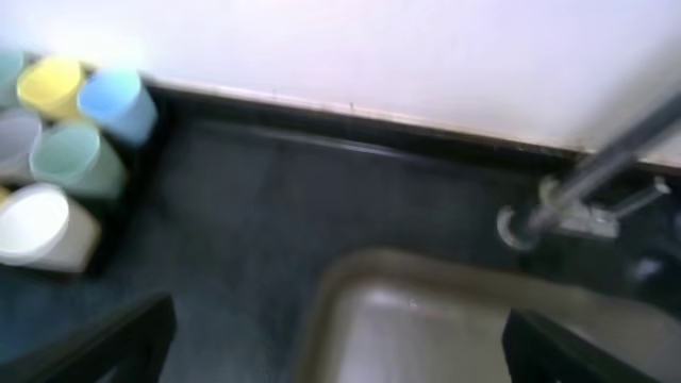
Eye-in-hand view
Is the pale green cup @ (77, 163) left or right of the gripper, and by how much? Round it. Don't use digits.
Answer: left: twelve inches
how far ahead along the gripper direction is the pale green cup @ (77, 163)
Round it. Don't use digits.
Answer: twelve inches
